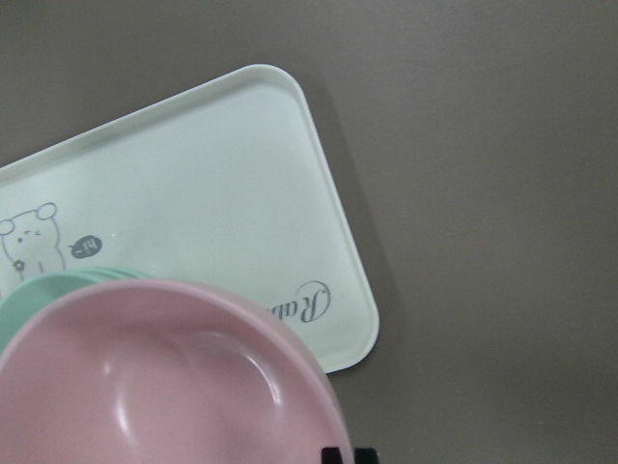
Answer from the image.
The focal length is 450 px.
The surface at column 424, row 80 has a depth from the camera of 304 millimetres.
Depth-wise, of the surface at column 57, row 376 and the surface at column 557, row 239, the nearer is the surface at column 57, row 376.
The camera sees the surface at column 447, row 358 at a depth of 306 millimetres.
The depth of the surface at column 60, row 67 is 351 millimetres.
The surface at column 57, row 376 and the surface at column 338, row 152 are 214 millimetres apart.
